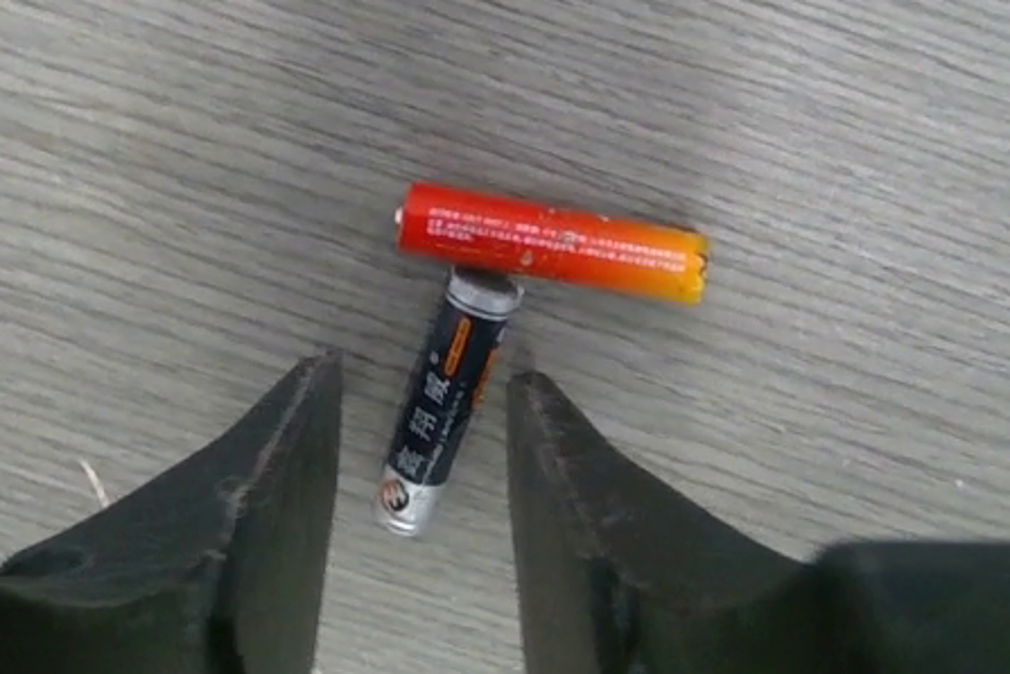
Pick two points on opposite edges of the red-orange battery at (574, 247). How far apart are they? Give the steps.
True span: about 4.4 cm
Opposite edges: (396, 215), (705, 272)
Span in pixels = sqrt((705 - 396)^2 + (272 - 215)^2) = 314 px
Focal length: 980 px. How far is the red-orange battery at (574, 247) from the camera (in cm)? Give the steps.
Distance from the camera = focal length * true span / span in pixels = 980 * 4.4 / 314 = 13.7 cm
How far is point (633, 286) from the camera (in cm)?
13.7
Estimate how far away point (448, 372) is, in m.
0.144
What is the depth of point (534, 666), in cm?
12.2
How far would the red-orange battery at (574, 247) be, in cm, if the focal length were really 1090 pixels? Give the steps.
Distance from the camera = focal length * true span / span in pixels = 1090 * 4.4 / 314 = 15.3 cm
